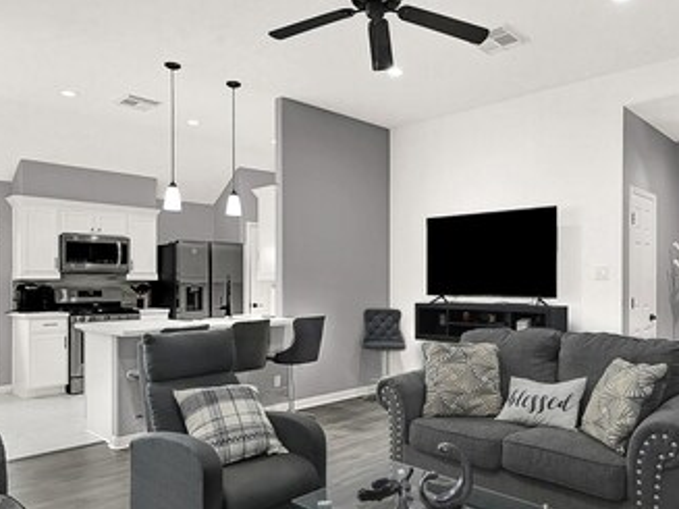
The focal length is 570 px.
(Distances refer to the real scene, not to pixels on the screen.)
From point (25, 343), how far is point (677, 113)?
7206 mm

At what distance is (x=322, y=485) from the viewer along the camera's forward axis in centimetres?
279

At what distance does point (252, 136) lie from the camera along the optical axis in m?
6.95

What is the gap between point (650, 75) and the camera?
4.54m

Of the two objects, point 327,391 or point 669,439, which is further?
point 327,391

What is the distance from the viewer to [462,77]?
16.3ft

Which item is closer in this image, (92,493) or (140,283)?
(92,493)

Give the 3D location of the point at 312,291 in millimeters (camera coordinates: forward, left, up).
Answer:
(5783, 253, -397)

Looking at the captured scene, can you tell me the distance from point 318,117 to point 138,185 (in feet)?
11.0

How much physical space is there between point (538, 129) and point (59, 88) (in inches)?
175

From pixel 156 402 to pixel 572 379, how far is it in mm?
2281

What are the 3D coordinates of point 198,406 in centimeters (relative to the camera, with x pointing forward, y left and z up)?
(280, 68, -75)

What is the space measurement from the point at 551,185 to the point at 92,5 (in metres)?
3.86

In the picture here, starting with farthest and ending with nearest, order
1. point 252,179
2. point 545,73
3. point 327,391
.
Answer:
point 252,179
point 327,391
point 545,73

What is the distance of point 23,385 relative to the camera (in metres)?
6.75

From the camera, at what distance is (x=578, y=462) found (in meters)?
2.54

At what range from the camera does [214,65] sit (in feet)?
15.9

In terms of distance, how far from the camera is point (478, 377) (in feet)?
11.0

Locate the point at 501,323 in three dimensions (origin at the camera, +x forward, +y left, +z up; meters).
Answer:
(5.33, -1.57, -0.67)

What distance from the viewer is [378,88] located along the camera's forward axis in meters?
5.31

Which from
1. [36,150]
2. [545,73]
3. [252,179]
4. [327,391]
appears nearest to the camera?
[545,73]

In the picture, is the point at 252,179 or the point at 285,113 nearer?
the point at 285,113

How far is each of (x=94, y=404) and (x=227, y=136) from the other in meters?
3.60
